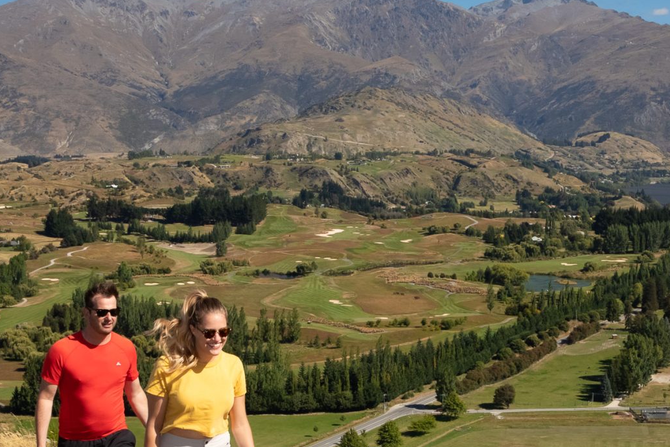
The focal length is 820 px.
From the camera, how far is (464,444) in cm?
7151

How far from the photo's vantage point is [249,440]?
26.2 feet

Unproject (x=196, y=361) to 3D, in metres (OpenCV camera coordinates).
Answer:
(-1.11, 1.20, 7.20)

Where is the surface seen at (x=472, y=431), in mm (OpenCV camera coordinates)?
(12954, 19896, 75402)

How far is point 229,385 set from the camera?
23.7 ft

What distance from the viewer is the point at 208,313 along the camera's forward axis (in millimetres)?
7289

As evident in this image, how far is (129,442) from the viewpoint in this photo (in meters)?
8.36

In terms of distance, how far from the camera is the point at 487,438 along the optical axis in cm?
7317

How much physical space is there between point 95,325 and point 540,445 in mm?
68090

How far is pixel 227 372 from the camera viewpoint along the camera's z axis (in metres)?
7.35

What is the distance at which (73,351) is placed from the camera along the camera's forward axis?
815 cm

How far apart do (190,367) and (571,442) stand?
70.0 meters

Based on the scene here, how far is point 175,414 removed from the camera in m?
7.04

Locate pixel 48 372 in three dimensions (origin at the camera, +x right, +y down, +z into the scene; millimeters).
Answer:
(-2484, 1386, 7957)
